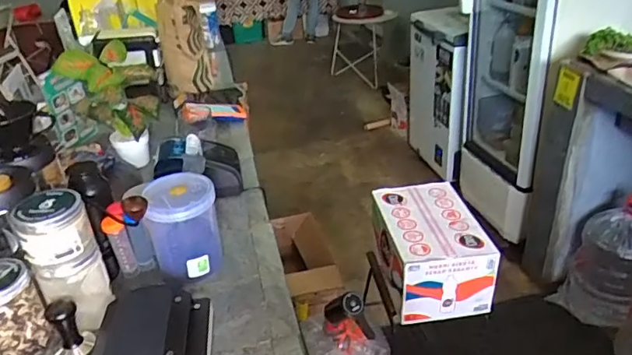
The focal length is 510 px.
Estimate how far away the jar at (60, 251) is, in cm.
75.8
